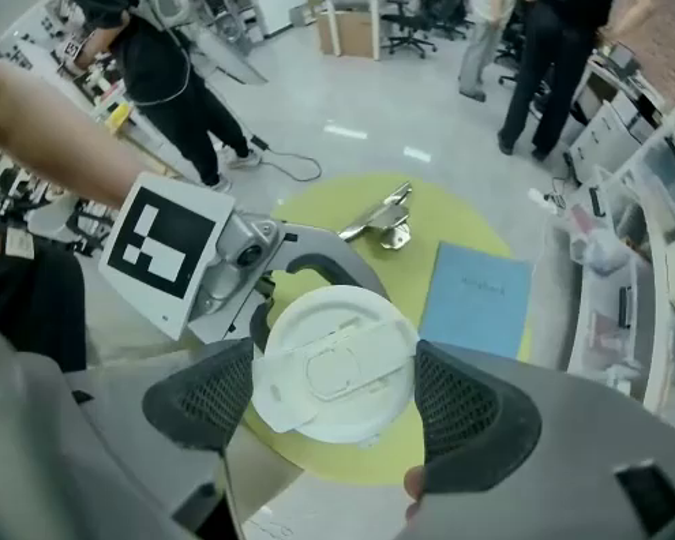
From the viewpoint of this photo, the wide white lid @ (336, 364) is 10 cm away.
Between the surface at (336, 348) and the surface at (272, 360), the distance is 3 cm.
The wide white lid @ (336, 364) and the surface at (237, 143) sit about 157 cm from each other.
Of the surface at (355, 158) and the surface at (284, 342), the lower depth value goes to the surface at (284, 342).
